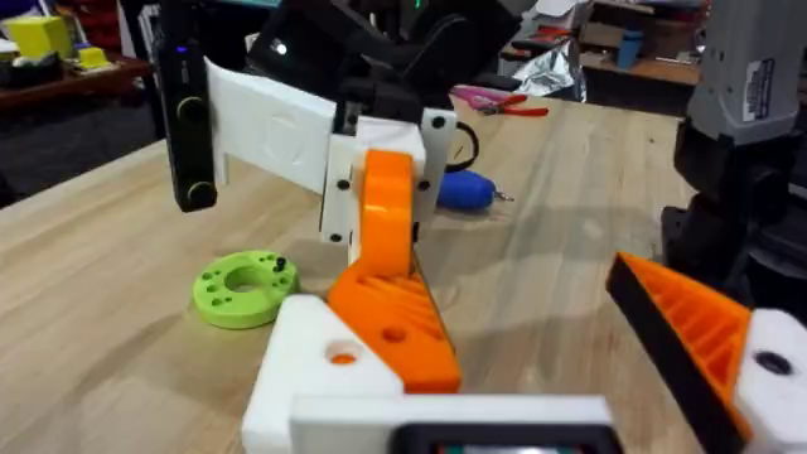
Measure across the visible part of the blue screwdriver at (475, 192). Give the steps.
True span: about 4.2 cm
Edge pixels: (475, 173), (475, 209)
Span in pixels = 209 - 173 = 36 px
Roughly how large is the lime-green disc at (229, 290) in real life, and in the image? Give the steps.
True span: about 8.6 cm
Edge pixels: (193, 290), (296, 290)
Span in pixels = 296 - 193 = 103 px
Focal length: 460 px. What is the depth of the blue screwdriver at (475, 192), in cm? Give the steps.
Distance = focal length * true span / span in pixels = 460 * 4.2 / 36 = 53.7 cm
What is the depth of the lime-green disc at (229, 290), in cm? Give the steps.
Distance = focal length * true span / span in pixels = 460 * 8.6 / 103 = 38.4 cm
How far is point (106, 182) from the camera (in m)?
0.583
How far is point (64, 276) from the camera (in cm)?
42.9
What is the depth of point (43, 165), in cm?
242.8
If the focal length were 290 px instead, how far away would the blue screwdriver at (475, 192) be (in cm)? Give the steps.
Distance = focal length * true span / span in pixels = 290 * 4.2 / 36 = 33.8 cm
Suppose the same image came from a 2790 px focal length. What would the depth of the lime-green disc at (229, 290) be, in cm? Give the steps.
Distance = focal length * true span / span in pixels = 2790 * 8.6 / 103 = 233.0 cm
